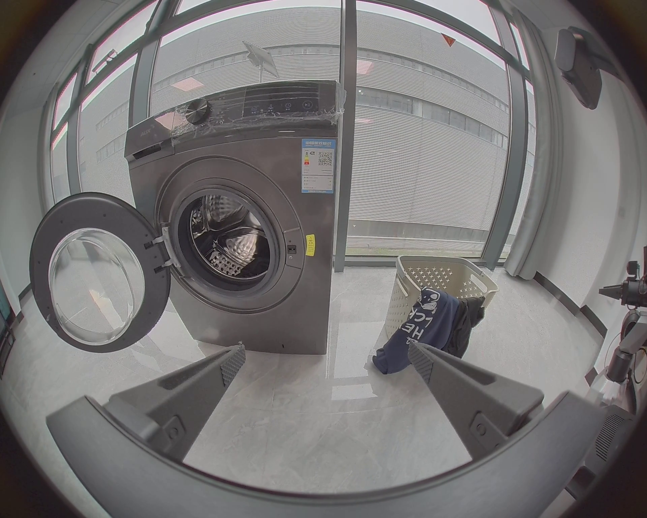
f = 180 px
(1) Tell me the distance from the viewpoint to the black garment at (468, 324). (Unit: cm)
Solution: ~44.5 centimetres
(2) Can you measure the black garment at (468, 324) to the laundry basket at (438, 277), in cm?
Solution: ~29.6 centimetres
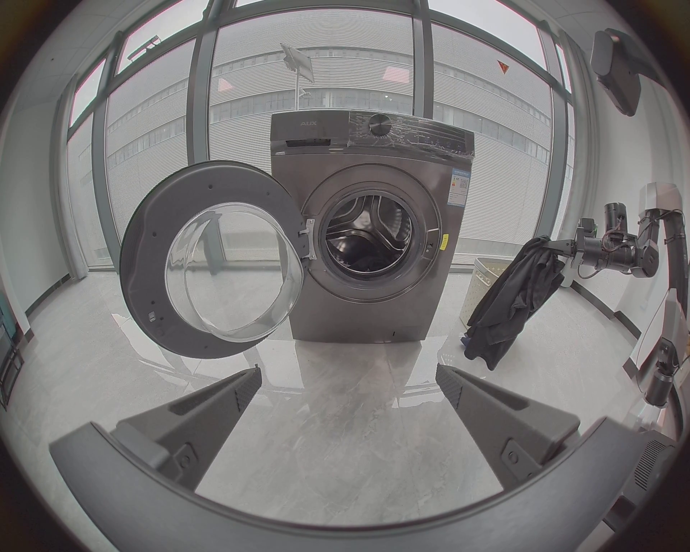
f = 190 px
(3) Tell me the distance from the viewpoint to the machine at (373, 222). (Unit: cm)
Solution: ~81.9 centimetres
(4) Can you measure the machine at (373, 222) to the point at (358, 182), in cm?
Solution: ~34.5 centimetres
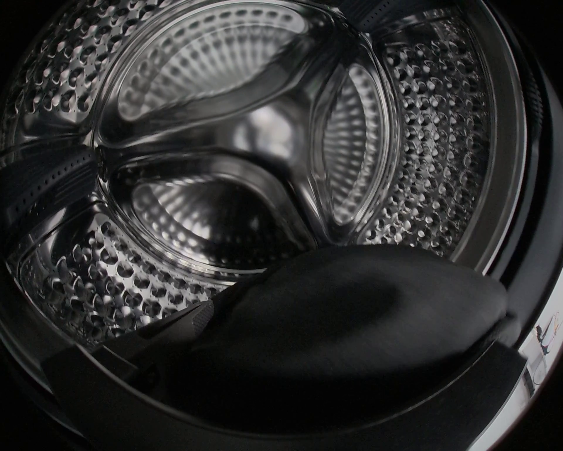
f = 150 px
(5) Tell me the distance from the viewpoint to the steel drum at (247, 134). (Unit: cm)
Solution: ~16.1 centimetres
(6) Can you measure the steel drum at (247, 134) to the point at (408, 163), in cm?
Solution: ~28.8 centimetres
